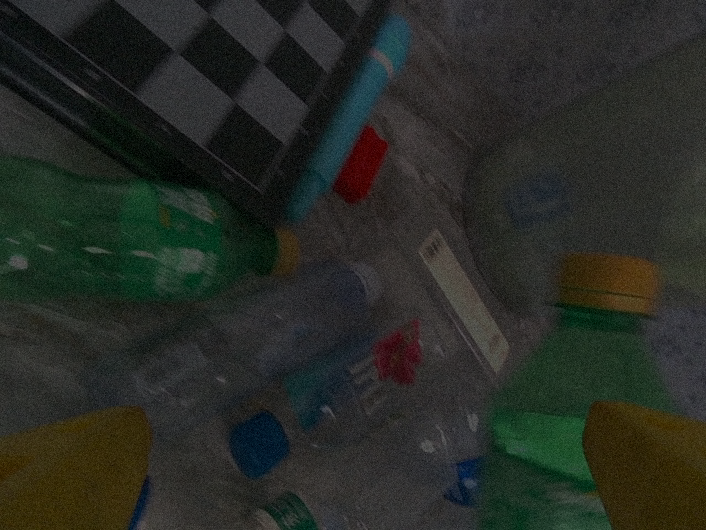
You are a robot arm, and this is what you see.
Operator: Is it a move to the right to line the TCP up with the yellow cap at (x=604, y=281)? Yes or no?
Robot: Yes.
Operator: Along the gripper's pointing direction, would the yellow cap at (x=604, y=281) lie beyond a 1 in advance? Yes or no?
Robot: Yes.
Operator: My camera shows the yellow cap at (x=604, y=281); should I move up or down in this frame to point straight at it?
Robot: It's up.
